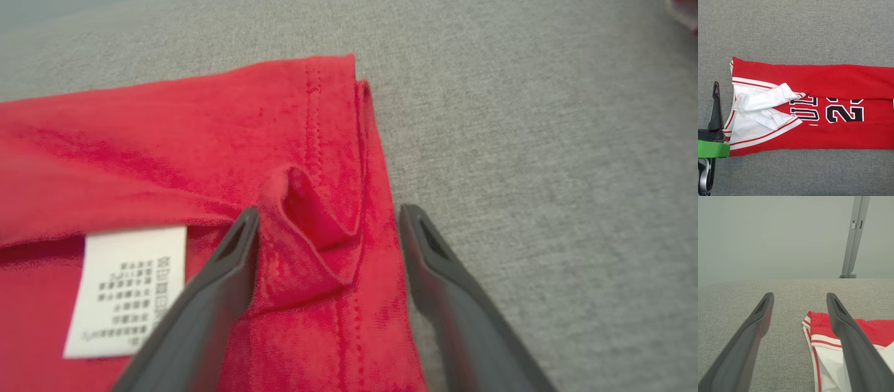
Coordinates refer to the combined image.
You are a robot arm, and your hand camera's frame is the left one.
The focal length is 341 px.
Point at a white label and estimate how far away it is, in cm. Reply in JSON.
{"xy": [126, 289], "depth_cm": 8.8}
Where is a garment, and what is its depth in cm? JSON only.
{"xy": [119, 149], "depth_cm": 11.8}
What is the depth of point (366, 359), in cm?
7.6
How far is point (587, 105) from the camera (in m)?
0.11
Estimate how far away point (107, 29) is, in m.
0.23
